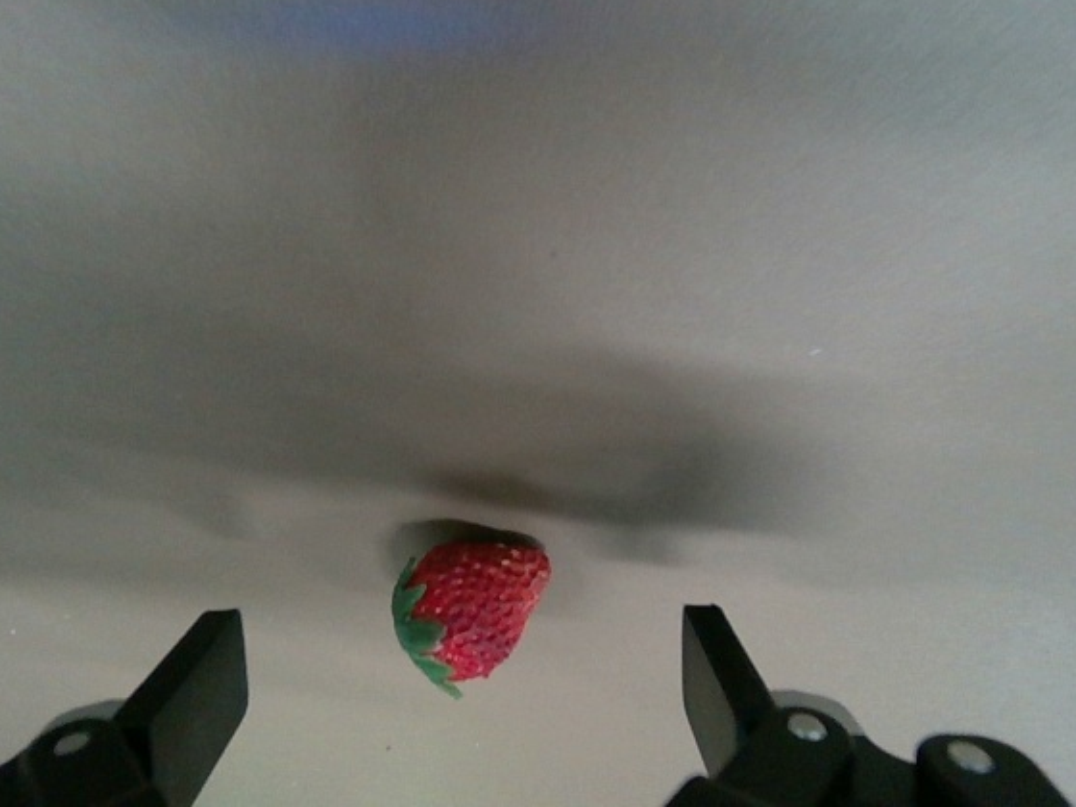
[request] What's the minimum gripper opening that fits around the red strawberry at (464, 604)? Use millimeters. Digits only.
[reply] 31
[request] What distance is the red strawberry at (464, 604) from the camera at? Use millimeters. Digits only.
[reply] 163
